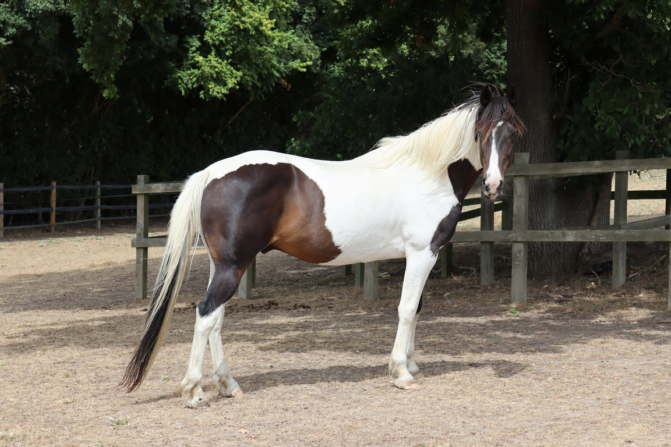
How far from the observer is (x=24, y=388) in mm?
10241

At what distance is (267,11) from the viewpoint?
4266 centimetres

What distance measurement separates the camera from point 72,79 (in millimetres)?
43153

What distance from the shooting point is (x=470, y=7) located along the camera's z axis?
71.0ft

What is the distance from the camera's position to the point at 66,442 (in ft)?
25.6

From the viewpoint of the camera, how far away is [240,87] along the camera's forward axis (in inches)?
1898

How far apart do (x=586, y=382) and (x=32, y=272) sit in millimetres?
17368

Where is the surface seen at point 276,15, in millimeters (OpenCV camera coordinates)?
(-1805, -6356, 44187)

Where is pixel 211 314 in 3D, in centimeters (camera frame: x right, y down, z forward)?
(-80, 59, 937)

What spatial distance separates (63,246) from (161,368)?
23.3 m

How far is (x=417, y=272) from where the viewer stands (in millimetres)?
10336

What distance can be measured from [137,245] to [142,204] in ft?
1.83

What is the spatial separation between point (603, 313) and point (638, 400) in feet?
21.4

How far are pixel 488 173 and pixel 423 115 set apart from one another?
1084 cm

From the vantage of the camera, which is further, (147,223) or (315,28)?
(315,28)

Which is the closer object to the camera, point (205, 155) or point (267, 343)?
point (267, 343)

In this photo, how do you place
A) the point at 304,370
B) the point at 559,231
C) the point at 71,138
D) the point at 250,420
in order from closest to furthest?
the point at 250,420, the point at 304,370, the point at 559,231, the point at 71,138

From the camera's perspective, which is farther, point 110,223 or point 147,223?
point 110,223

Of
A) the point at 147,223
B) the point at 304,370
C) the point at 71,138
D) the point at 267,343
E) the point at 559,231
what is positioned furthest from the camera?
the point at 71,138

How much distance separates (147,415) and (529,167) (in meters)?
8.39

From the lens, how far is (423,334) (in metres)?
14.0

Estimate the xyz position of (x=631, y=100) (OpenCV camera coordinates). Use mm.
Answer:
(3382, -1407, 16533)

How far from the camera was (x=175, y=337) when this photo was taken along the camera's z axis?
46.1 feet
